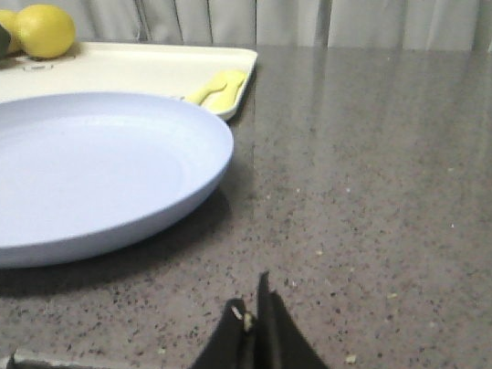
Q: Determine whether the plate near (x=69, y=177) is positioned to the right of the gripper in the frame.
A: no
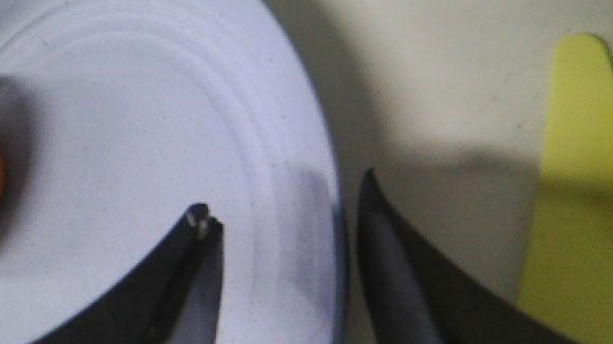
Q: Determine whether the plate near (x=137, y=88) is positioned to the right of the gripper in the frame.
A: no
